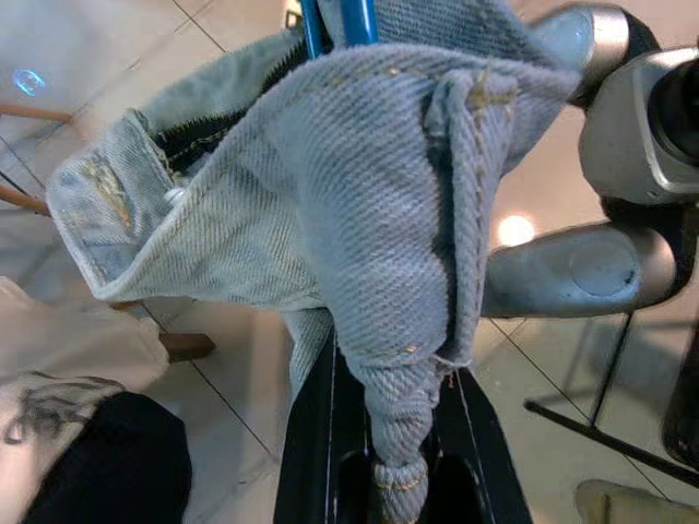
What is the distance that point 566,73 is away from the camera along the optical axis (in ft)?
0.219

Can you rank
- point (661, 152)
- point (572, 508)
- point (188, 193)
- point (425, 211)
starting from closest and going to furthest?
point (425, 211)
point (188, 193)
point (661, 152)
point (572, 508)

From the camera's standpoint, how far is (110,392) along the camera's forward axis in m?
0.355

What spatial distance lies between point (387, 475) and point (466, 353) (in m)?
0.022

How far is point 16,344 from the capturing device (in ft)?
1.144

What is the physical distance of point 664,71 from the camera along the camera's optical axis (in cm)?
29.2

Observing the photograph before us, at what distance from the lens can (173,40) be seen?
0.975 m

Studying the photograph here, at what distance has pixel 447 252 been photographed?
0.063 m

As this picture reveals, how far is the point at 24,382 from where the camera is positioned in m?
0.328

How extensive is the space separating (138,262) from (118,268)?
2.0 cm

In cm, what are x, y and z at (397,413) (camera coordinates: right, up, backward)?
(0.7, -2.2, -6.3)

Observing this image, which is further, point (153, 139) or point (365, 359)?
point (153, 139)

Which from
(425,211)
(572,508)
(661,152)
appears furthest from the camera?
(572,508)

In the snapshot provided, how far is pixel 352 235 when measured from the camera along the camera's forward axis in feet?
0.202

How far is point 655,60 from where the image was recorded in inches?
11.80

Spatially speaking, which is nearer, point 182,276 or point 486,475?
point 486,475

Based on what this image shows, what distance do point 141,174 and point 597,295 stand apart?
367 millimetres

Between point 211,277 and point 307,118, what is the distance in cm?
6.3

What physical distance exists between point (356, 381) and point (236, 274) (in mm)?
50

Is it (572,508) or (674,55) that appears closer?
(674,55)

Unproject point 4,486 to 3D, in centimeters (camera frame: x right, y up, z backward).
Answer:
(-22.8, -14.8, -28.9)

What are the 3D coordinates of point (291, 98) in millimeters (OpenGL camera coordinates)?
(-9, 23, -62)

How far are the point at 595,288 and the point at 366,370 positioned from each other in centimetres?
36.5
